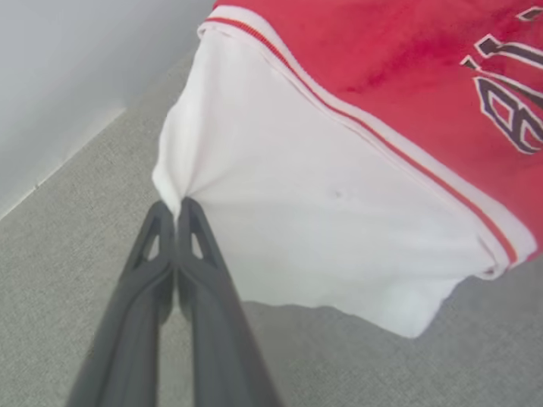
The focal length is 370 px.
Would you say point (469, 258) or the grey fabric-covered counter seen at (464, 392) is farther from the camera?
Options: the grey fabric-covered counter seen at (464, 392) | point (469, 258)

the grey fabric-covered counter seen at (464, 392)

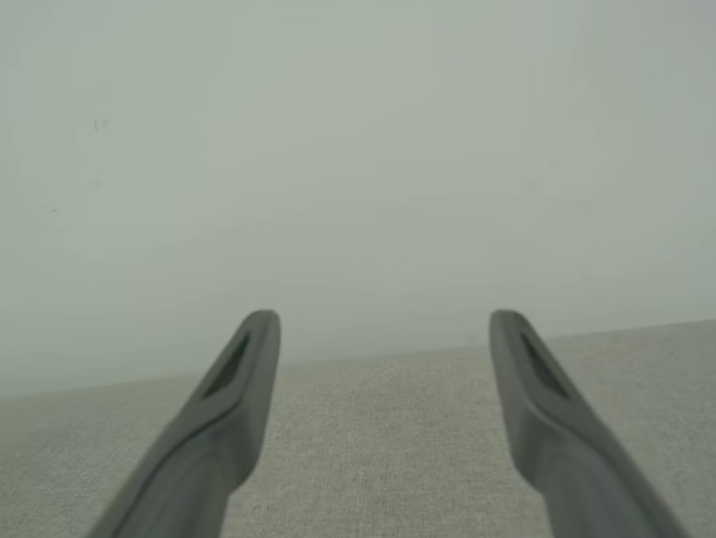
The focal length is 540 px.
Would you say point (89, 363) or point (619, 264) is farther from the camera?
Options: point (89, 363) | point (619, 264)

point (89, 363)

